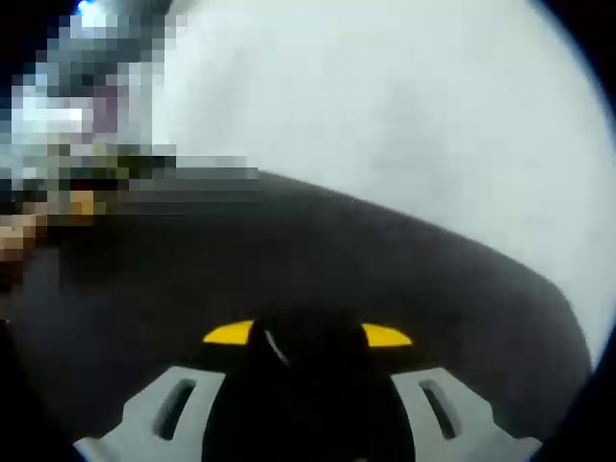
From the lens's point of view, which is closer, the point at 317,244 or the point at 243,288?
the point at 243,288

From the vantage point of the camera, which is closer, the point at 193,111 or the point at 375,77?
the point at 375,77

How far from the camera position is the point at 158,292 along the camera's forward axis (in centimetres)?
12.0

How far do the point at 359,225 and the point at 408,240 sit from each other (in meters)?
0.082

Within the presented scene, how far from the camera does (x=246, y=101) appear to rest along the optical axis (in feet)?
1.954

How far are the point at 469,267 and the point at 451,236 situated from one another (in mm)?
131

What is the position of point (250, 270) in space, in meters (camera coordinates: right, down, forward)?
(-0.050, 0.034, 0.170)

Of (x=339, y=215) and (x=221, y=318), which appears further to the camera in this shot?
(x=339, y=215)

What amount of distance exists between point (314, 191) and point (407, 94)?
32.9 centimetres

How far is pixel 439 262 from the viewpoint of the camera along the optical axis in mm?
234

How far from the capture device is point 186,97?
750 mm

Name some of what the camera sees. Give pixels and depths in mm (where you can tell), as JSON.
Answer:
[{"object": "matte black table", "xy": [385, 260], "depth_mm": 224}, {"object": "plain white wall", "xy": [404, 106], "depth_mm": 358}, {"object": "earphone", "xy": [277, 347]}]

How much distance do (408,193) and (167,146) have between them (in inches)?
52.25

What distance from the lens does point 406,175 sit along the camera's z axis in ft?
1.357

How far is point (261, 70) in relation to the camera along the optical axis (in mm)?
516

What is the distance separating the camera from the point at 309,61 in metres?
0.431

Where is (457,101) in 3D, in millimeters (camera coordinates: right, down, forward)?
(321, -281, 280)

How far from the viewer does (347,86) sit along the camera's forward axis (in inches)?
16.22
